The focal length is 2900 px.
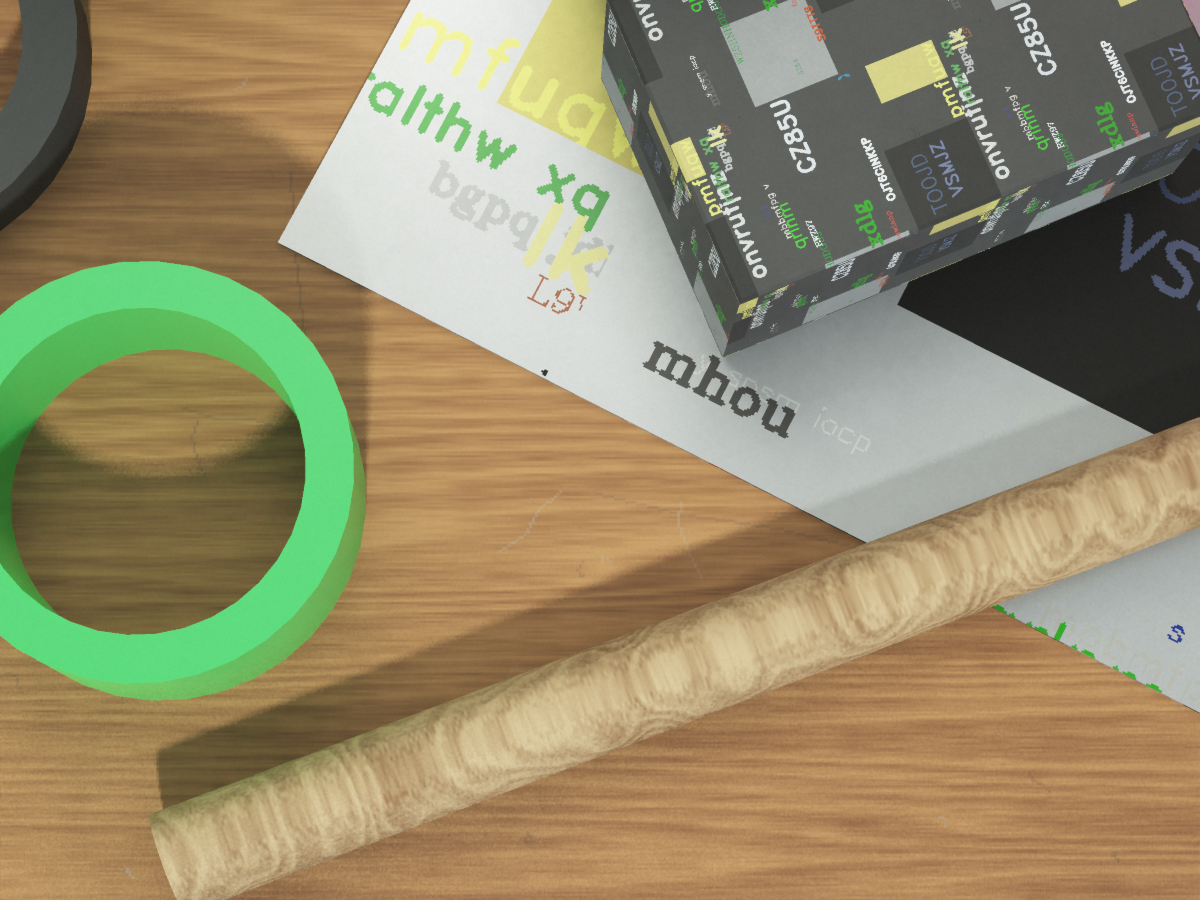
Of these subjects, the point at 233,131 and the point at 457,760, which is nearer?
the point at 457,760

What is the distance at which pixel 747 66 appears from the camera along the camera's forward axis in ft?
2.183

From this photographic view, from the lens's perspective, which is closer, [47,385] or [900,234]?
[900,234]

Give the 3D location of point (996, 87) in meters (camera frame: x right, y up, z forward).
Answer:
(0.091, 0.083, 0.666)

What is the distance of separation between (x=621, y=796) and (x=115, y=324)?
16.6 centimetres

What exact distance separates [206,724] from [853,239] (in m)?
0.196

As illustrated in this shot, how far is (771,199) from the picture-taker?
66.0 cm

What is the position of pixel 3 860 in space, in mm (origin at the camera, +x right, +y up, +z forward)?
(-143, -99, 696)

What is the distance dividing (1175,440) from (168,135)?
0.260m

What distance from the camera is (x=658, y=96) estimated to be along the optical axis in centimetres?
66.4

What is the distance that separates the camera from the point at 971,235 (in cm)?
69.5

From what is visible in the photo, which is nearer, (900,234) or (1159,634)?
(900,234)

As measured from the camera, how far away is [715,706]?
2.253 ft

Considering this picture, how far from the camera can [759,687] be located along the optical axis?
2.253 feet

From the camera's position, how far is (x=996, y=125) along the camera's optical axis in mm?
664

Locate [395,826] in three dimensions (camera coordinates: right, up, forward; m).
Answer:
(-0.048, -0.088, 0.679)

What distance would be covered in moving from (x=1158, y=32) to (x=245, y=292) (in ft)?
0.719

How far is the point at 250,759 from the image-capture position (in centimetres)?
70.2

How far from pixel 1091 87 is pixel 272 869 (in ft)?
0.860

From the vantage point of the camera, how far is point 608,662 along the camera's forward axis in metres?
0.682

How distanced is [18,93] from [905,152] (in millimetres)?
215
